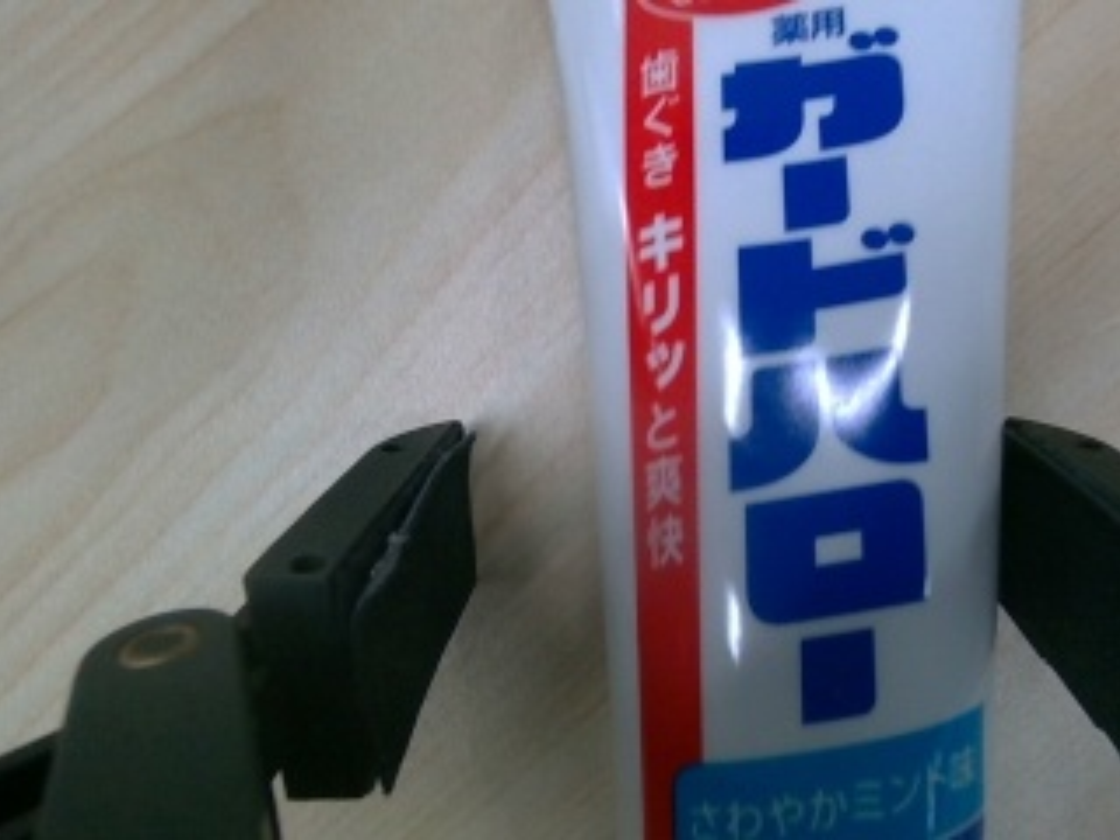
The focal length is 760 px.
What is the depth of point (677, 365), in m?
0.081
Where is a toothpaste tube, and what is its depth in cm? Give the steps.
Position in the image: (796, 127)
Edge pixels: (596, 420), (999, 420)
Span in pixels = 999 - 596 = 403 px
Real span: about 4.0 cm
Distance from the camera = focal length * real span / span in pixels = 760 * 4.0 / 403 = 7.5 cm
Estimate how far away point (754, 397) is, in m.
0.079
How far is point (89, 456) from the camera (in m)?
0.106
